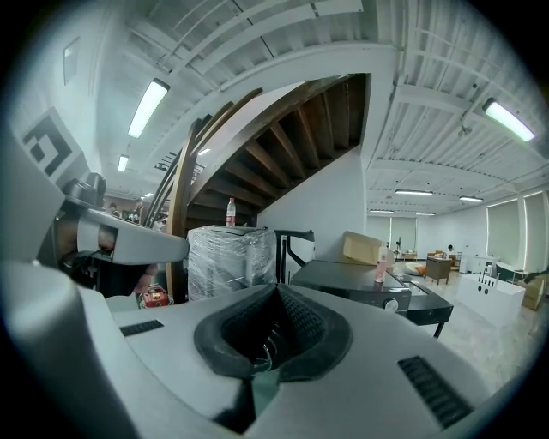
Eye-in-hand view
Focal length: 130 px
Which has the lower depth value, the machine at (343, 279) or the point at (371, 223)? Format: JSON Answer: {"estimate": "machine at (343, 279)"}
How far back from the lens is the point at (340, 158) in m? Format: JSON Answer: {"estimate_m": 1.85}
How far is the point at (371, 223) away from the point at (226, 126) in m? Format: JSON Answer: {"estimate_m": 5.66}
